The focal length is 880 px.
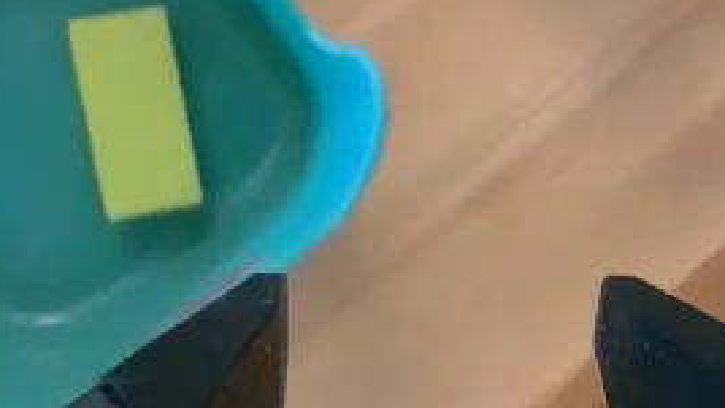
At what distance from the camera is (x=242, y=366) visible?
8.2 cm

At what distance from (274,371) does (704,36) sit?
256 millimetres

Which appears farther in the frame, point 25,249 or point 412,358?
point 412,358

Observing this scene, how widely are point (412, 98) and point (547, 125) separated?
4.7cm

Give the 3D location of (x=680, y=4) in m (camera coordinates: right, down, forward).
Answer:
(0.111, -0.070, 0.300)

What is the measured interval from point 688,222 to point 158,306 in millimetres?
181

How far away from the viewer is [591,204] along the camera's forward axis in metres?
0.30

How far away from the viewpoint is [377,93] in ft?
0.68

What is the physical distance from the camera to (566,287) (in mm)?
298

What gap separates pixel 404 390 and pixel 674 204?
0.11m

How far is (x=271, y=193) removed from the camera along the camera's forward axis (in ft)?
0.93

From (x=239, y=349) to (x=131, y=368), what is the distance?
0.033ft

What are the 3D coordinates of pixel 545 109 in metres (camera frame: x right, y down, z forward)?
(0.062, -0.032, 0.293)

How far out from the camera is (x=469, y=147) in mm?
290

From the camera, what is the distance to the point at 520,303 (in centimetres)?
29.5

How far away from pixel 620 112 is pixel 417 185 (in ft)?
0.25

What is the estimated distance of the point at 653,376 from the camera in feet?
0.29

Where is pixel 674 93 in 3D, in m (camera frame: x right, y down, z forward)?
(0.109, -0.039, 0.301)

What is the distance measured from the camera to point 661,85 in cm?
30.0

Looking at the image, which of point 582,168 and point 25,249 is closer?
point 25,249
